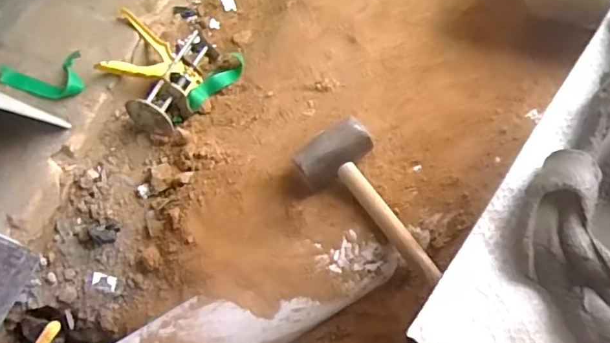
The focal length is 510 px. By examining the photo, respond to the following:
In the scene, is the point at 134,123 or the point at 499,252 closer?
the point at 499,252

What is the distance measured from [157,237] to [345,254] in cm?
28.6

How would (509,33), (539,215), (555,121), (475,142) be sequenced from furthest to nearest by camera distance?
(509,33) → (475,142) → (555,121) → (539,215)

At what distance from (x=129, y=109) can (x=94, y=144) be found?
0.08m

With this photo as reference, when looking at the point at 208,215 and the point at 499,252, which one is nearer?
the point at 499,252

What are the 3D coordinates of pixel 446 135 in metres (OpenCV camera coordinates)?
(0.222, -0.056, 0.812)

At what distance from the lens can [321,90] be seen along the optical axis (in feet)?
2.83

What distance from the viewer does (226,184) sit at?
2.560 feet

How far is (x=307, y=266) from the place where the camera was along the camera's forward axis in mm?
703

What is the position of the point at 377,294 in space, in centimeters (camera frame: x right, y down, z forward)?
(10.5, 17.9, 74.0)

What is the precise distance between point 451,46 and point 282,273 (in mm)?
495

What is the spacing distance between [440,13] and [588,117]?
1.909 ft

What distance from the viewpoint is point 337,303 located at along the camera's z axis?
709 mm

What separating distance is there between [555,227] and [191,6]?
78.1 cm

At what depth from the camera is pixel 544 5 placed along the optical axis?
35.39 inches

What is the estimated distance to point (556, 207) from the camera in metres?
0.37

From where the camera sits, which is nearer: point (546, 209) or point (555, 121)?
point (546, 209)

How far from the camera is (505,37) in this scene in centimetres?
89.5

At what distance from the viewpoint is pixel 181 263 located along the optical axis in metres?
0.74

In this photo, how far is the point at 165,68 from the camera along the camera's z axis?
2.812 feet

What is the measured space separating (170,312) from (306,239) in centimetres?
21.8

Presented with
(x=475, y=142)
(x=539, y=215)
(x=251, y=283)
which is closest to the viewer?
(x=539, y=215)

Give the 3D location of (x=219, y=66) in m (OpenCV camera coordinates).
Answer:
(-0.155, -0.190, 0.917)
